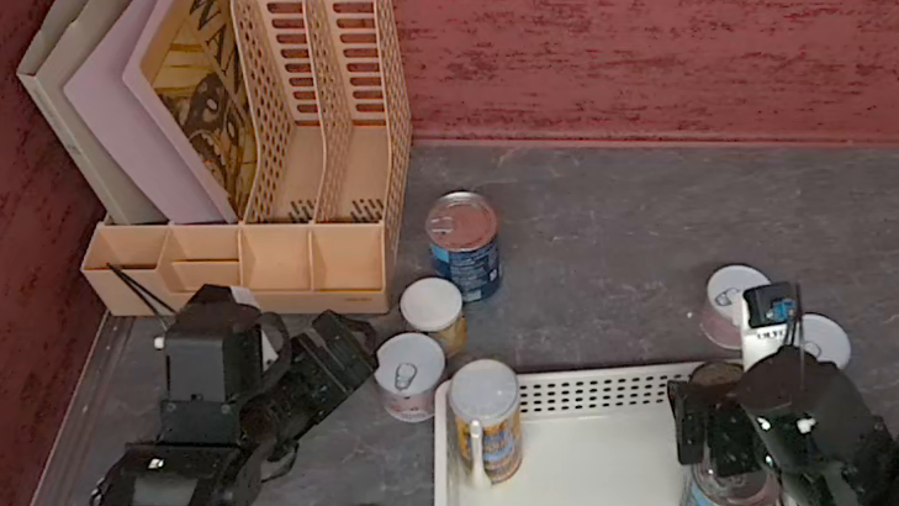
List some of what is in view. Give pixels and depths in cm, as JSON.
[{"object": "tall yellow can white lid", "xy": [484, 390], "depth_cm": 83.4}, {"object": "yellow black patterned magazine", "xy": [204, 73], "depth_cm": 101.4}, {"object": "pink folder", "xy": [117, 91], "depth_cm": 88.1}]
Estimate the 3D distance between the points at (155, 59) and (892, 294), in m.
0.878
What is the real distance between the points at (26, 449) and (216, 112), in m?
0.408
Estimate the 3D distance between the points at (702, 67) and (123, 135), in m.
0.698
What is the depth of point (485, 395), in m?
0.834
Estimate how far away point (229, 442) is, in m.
0.610
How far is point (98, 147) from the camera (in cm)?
93.5
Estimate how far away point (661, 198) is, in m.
1.177
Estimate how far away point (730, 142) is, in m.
1.270
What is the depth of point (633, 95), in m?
1.207
